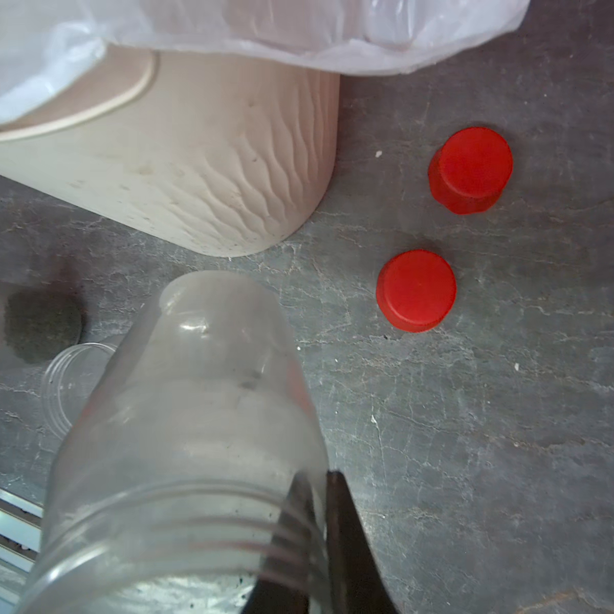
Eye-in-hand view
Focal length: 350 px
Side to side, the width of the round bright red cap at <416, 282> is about 7 centimetres.
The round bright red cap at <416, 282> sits 30 centimetres from the camera.
